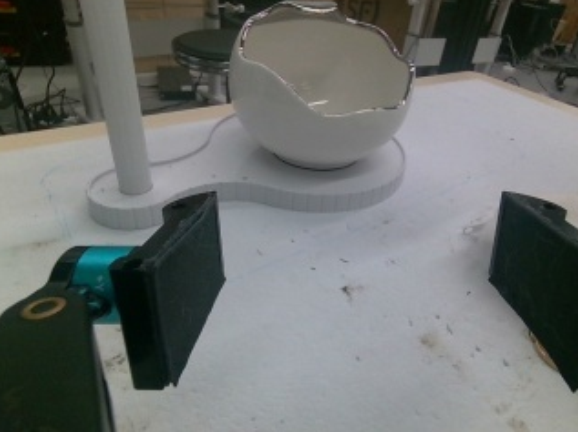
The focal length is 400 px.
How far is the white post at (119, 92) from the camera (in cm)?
21.7
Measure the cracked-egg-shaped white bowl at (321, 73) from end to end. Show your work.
Physical span ≈ 12.6 cm
Opposite edges: (236, 41), (395, 131)
Span in the image = √((395 − 236)² + (131 − 41)²) = 183 px
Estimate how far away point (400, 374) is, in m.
0.185
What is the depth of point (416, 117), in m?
0.467
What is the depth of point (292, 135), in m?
0.267
